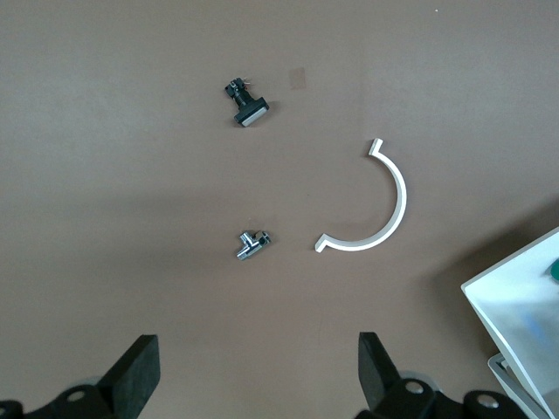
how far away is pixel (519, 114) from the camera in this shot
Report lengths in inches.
Roughly 19.7 in from the viewpoint.

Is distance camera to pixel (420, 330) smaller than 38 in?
Yes.

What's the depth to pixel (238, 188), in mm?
Depth: 538 mm.

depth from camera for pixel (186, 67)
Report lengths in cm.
Close to 50.2 cm.

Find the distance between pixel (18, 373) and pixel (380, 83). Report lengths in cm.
I'd say 80.9 cm.

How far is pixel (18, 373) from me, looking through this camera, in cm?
It's 62.3 cm away.

